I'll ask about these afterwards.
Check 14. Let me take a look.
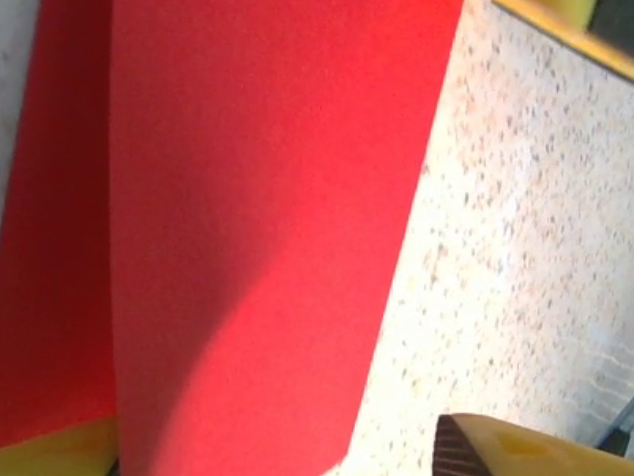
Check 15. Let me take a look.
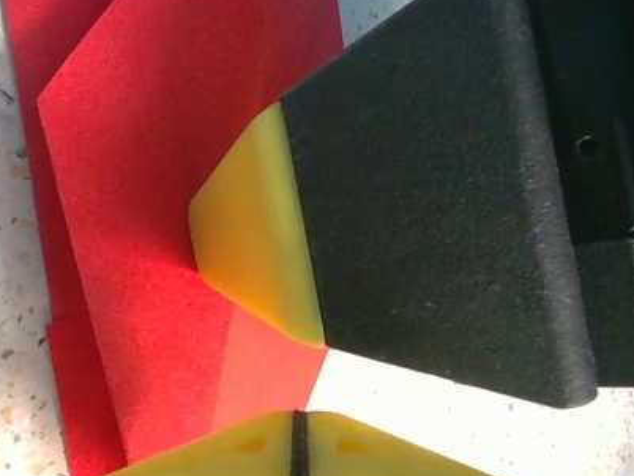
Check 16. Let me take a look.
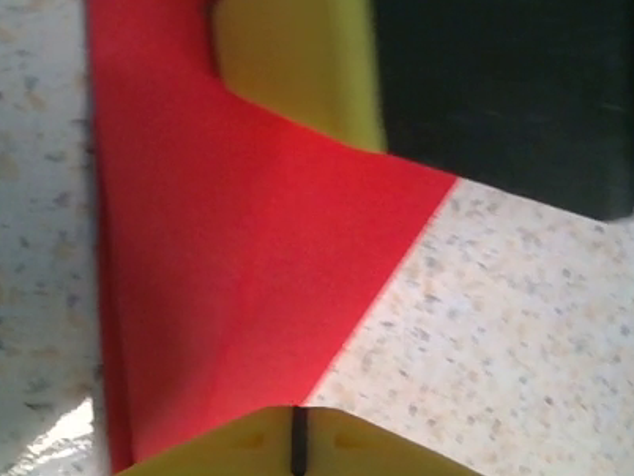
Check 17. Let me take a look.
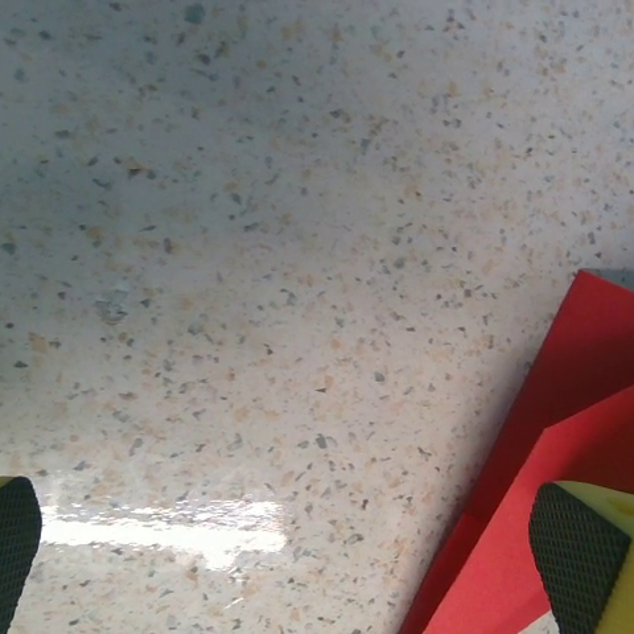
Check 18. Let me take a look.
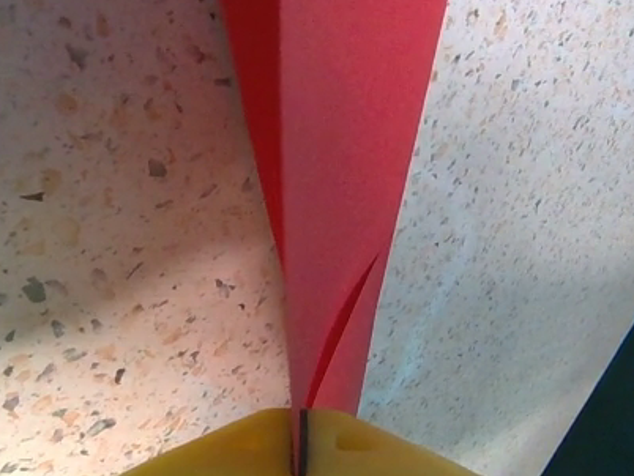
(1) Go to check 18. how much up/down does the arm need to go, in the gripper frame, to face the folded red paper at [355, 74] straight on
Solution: 4.4 centimetres up.
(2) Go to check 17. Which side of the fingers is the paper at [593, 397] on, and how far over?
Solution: 10.7 centimetres right.
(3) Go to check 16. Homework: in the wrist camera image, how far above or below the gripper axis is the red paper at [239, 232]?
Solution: 1.6 centimetres up.
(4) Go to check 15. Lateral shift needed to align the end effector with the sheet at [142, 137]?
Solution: 3.1 centimetres left.
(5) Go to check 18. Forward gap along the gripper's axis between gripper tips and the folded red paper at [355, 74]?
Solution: About 4.9 centimetres.
